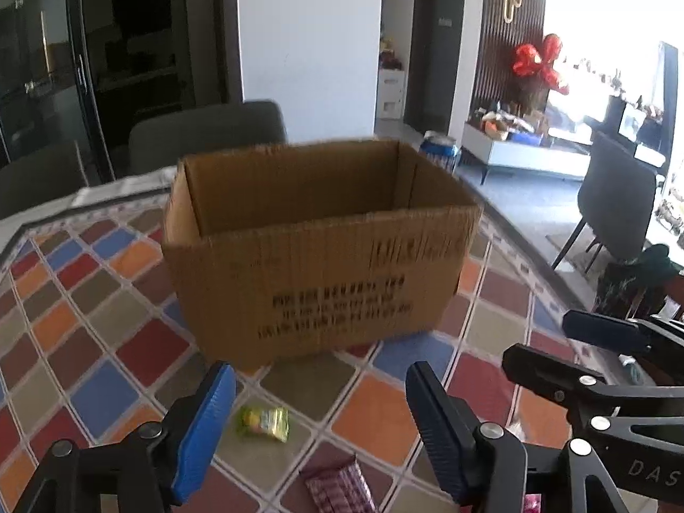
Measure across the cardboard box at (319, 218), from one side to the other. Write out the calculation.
True size ≈ 19.7 cm
Edge pixels: (310, 145), (337, 348)
Size in the image = √((337 - 310)² + (348 - 145)²) = 205 px
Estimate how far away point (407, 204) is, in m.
0.338
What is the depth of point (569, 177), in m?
2.249
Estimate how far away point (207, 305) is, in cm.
22.0
